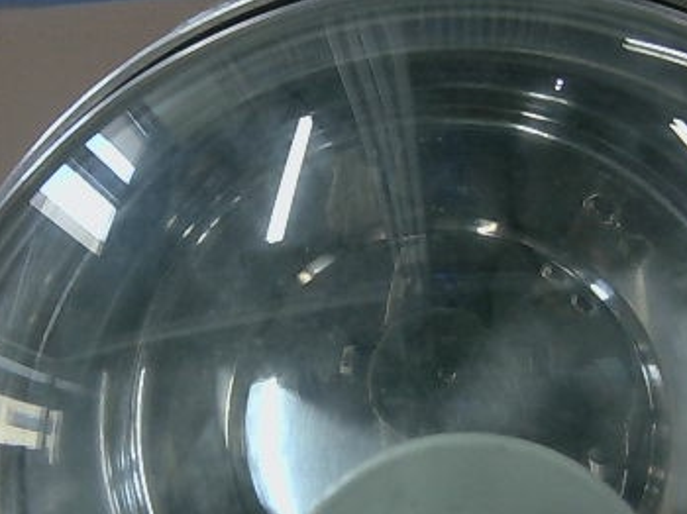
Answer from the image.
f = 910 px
what depth is the spot at pixel (336, 350) at
(A) 0.160 meters
(B) 0.090 meters
(C) 0.283 meters
=> (C)
How far away from the viewer does the spot at pixel (556, 261) sit?
(A) 0.128 meters
(B) 1.112 meters
(C) 0.541 meters
(D) 0.263 meters
=> (D)
Say the depth of the spot at pixel (73, 187).
(A) 0.515 meters
(B) 0.318 meters
(C) 0.197 meters
(D) 0.835 meters
=> (C)
What's the distance from my viewpoint to the spot at pixel (16, 293)?
(A) 0.379 meters
(B) 0.200 meters
(C) 0.106 meters
=> (B)
From where this photo was taken, how far away is the spot at pixel (50, 85)?
(A) 0.324 meters
(B) 0.672 meters
=> (A)
